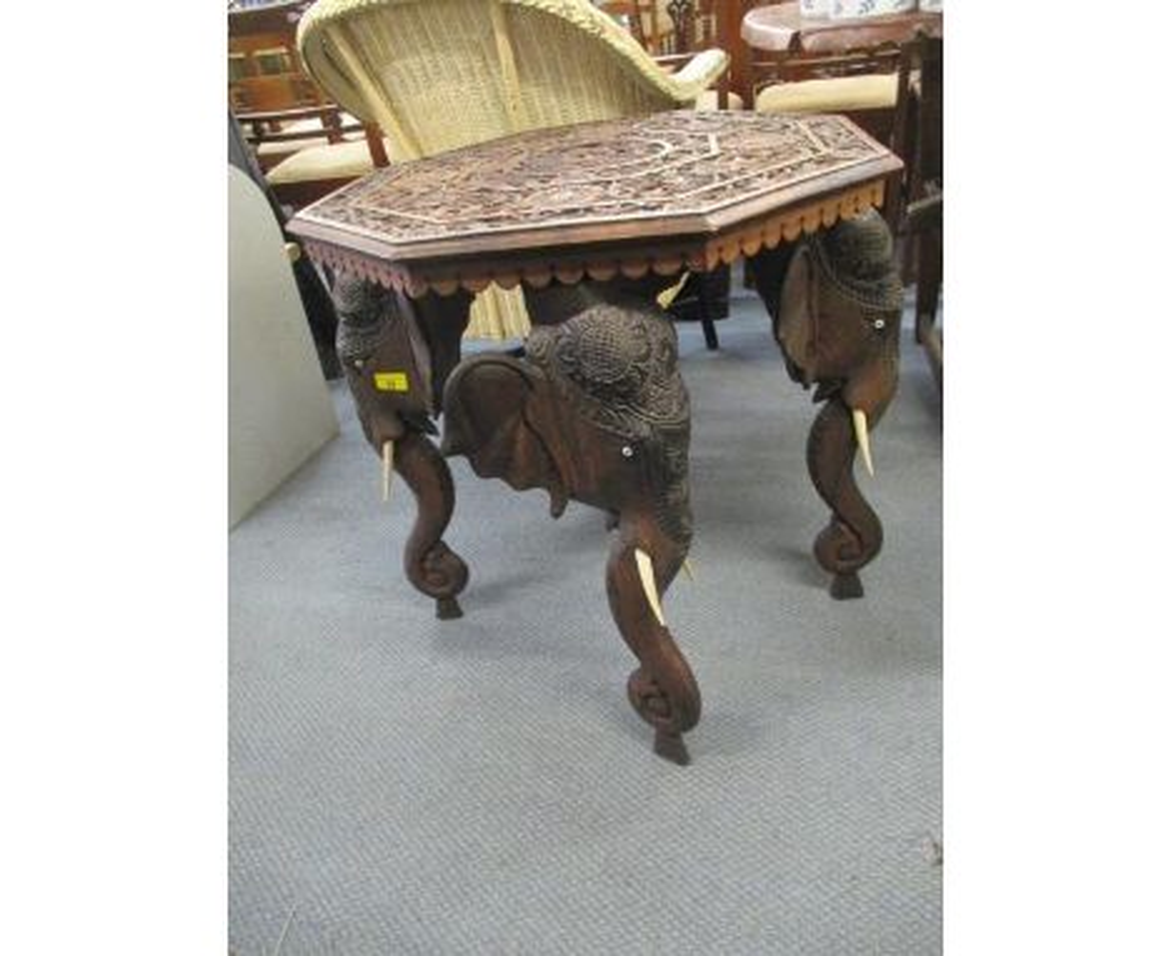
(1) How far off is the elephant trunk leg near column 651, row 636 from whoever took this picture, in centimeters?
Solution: 115.2 centimeters
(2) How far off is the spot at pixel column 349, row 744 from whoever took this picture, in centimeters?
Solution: 132.8 centimeters
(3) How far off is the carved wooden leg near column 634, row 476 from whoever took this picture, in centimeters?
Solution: 107.5 centimeters
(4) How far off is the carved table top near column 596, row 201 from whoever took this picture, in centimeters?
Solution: 102.9 centimeters
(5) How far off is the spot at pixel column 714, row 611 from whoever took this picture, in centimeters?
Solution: 145.5 centimeters
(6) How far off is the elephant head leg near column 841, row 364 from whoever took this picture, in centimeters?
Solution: 126.5 centimeters
